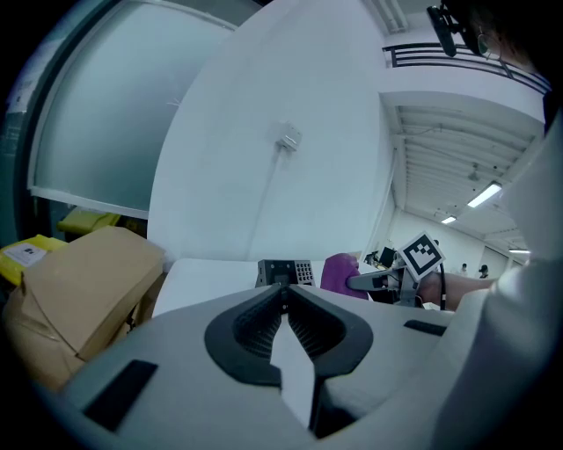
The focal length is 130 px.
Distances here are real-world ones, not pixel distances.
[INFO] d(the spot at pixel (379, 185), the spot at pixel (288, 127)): 159 cm
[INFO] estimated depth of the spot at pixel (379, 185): 144 cm
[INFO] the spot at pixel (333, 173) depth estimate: 71 cm
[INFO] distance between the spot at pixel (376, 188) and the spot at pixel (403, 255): 154 cm
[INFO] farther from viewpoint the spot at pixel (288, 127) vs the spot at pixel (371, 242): the spot at pixel (371, 242)
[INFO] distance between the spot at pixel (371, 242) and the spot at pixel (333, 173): 168 cm
